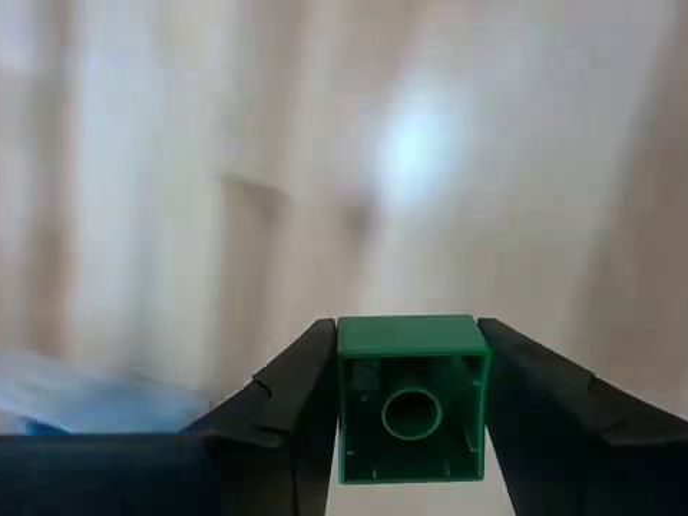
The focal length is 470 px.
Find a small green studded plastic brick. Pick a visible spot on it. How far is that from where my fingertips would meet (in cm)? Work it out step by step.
Where the fingertips would meet: pixel (405, 344), depth ≈ 11.0 cm
Small green studded plastic brick: pixel (413, 357), depth ≈ 10.0 cm
Ahead = object depth - fingertip depth = 10.0 - 11.0 = -1.0 cm
Right of the fingertips ≈ 0.1 cm
Down from the fingertips ≈ 0.1 cm
Straight-line distance = sqrt(ahead^2 + right^2 + down^2) = sqrt((-1.0)^2 + 0.1^2 + 0.1^2) = 1.0 cm
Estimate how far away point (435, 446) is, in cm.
10.2
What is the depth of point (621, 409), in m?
0.064
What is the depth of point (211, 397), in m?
0.253
